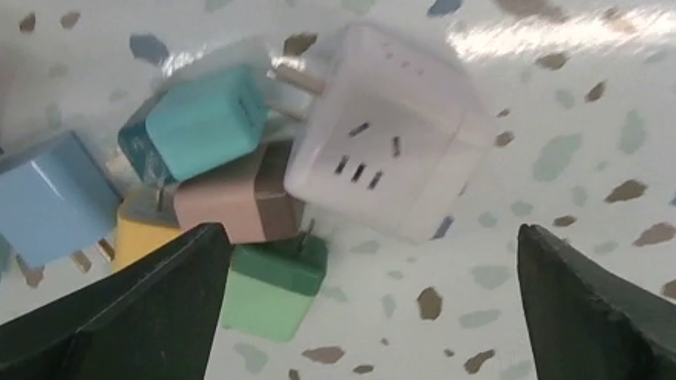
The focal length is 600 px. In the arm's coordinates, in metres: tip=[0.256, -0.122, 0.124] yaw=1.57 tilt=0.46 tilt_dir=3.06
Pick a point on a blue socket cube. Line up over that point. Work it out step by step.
Blue socket cube: pixel (48, 198)
Going straight down, the gripper lands at: (370, 148)
Gap right in the image ≈ -0.126 m
Gap up in the image ≈ -0.033 m
Image right, in the arm's axes = (cos(yaw), sin(yaw)) = (cos(1.57), sin(1.57)) = (0.001, 1.000)
Image up, in the arm's axes = (-sin(yaw), cos(yaw)) = (-1.000, 0.001)
Move = gap right × image right + gap up × image up = -0.126 × (0.001, 1.000) + (-0.033) × (-1.000, 0.001) = (0.033, -0.126) m
Goal = tip + move = (0.256, -0.122) + (0.033, -0.126) = (0.289, -0.248) m
Distance to move = √(0.033² + (-0.126)²) = 0.130 m
Lined up already (within 0.02 m)? 0.130 ≥ 0.02, so no
